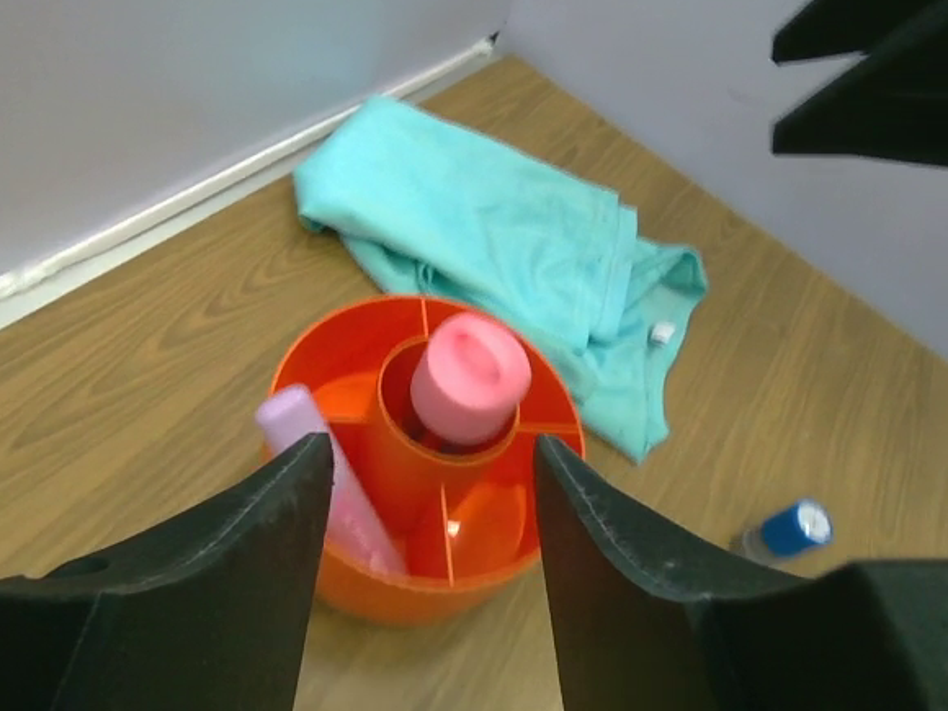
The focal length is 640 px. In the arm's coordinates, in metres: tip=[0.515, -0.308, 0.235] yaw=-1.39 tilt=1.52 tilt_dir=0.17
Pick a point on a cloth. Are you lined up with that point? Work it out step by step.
Cloth: at (442, 210)
Spot straight below the gripper: (330, 657)
Error right in the image ≈ 0.044 m
Error up in the image ≈ 0.307 m
Image right, in the arm's axes = (cos(yaw), sin(yaw)) = (cos(-1.39), sin(-1.39)) = (0.180, -0.984)
Image up, in the arm's axes = (-sin(yaw), cos(yaw)) = (0.984, 0.180)
Move = error right * image right + error up * image up = 0.044 * (0.180, -0.984) + 0.307 * (0.984, 0.180) = (0.310, 0.012) m
Goal = tip + move = (0.515, -0.308) + (0.310, 0.012) = (0.825, -0.296) m
Distance to move = sqrt(0.310^2 + 0.012^2) = 0.310 m
Lined up (within 0.02 m)? 0.310 >= 0.02, so no
